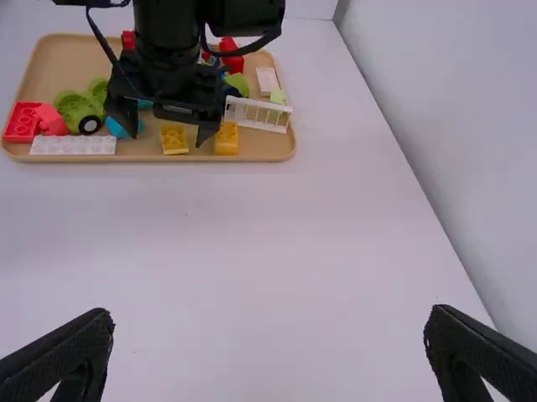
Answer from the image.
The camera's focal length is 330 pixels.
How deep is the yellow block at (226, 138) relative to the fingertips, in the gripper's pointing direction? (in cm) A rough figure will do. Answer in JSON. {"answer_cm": 37}
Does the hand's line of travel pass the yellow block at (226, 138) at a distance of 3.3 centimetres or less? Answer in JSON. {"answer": false}
